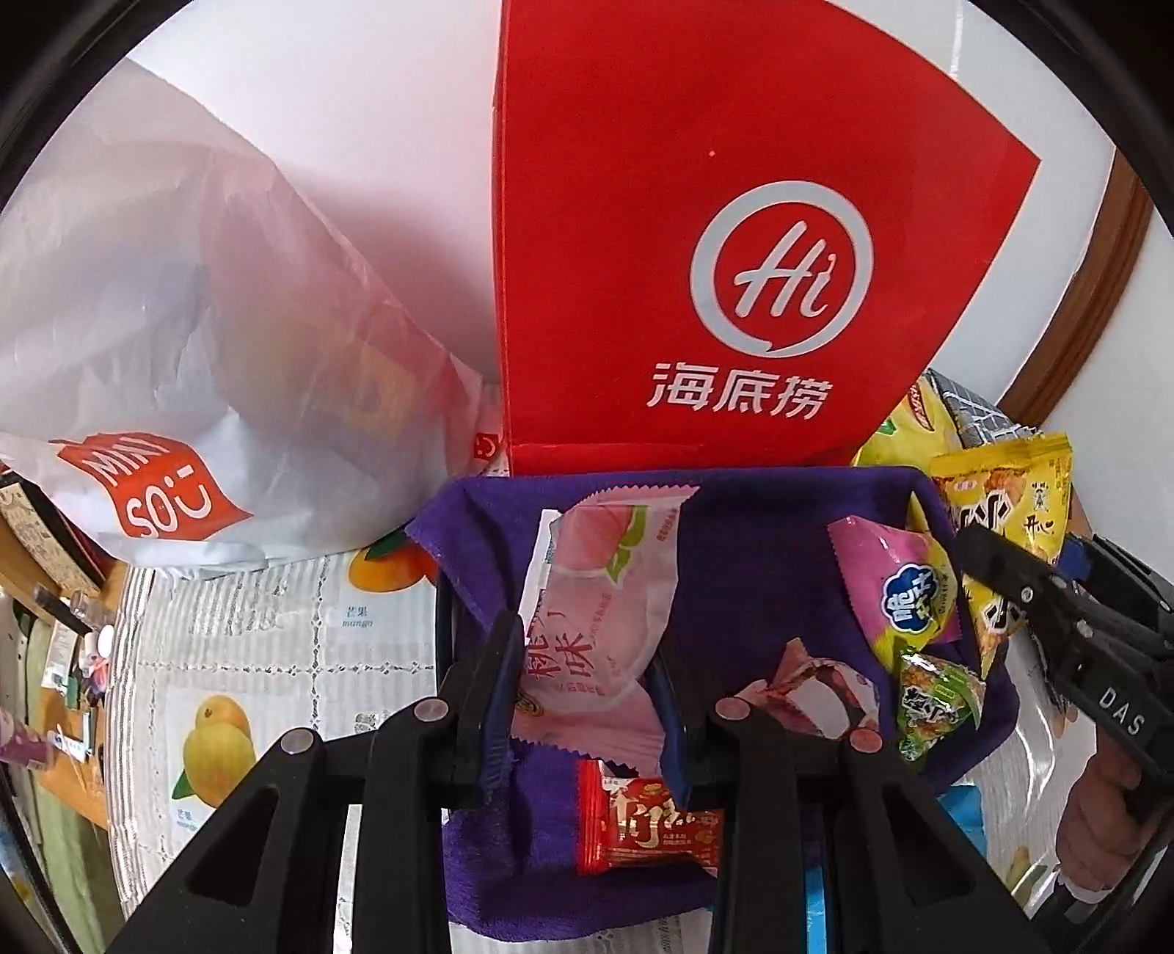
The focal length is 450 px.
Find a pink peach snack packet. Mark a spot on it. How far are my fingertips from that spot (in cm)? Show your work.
Where the fingertips would meet: at (577, 627), depth ≈ 13.1 cm
Pink peach snack packet: at (609, 609), depth ≈ 9.5 cm
Ahead = object depth − fingertip depth = 9.5 − 13.1 = -3.6 cm
Right of the fingertips ≈ 0.7 cm
Down from the fingertips ≈ -1.4 cm
Distance = √(ahead² + right² + down²) = √((-3.6)² + 0.7² + (-1.4)²) = 3.9 cm
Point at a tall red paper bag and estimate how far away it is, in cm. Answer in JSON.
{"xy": [698, 241], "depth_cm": 13.5}
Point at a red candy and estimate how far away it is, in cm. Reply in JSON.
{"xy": [648, 818], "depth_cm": 14.6}
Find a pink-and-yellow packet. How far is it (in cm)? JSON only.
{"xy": [902, 587], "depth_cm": 18.6}
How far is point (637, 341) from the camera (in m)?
0.173
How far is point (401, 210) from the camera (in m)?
0.201
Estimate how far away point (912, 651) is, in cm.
18.2
